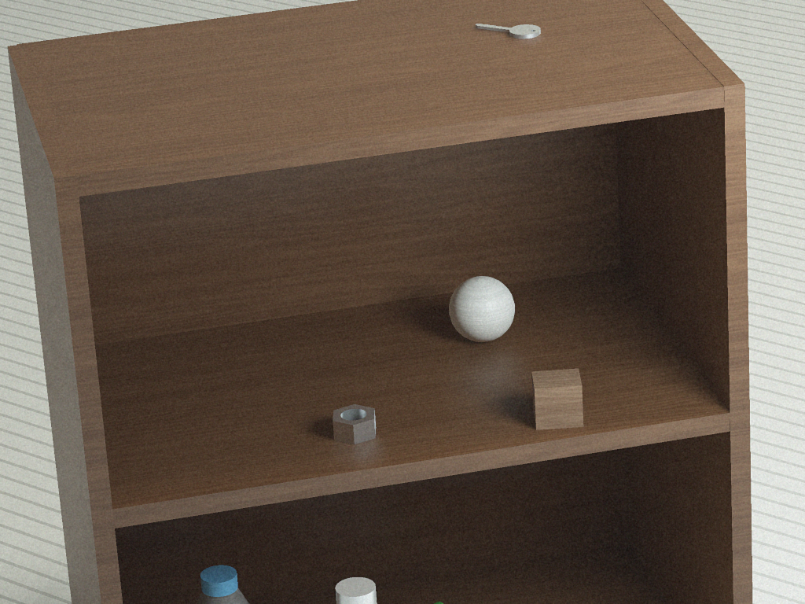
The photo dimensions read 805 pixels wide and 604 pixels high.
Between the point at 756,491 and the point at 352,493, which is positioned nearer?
the point at 352,493

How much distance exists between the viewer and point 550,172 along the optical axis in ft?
8.802

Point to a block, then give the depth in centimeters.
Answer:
[557,399], 244.8 centimeters

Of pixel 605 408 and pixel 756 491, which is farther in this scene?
pixel 756 491

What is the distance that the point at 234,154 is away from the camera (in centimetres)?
228.9

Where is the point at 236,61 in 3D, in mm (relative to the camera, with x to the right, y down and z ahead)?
(-129, -187, 2469)

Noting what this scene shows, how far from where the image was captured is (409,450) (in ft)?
8.002

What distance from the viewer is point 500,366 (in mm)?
2567

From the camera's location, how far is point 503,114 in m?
2.330

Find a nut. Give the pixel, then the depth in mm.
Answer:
(354,424), 2447 mm

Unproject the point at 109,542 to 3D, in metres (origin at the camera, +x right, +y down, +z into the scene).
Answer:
(-0.220, 0.181, 2.388)

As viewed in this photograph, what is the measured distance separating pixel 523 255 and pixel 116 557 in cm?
50.3

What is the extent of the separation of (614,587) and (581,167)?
374mm

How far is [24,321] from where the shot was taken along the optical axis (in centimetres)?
340.6

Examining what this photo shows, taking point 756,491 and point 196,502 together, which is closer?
point 196,502

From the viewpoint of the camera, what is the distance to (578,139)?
8.782 feet

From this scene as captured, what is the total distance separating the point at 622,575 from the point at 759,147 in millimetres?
1064

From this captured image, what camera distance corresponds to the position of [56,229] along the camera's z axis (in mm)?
2305

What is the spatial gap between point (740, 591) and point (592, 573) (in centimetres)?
28.4
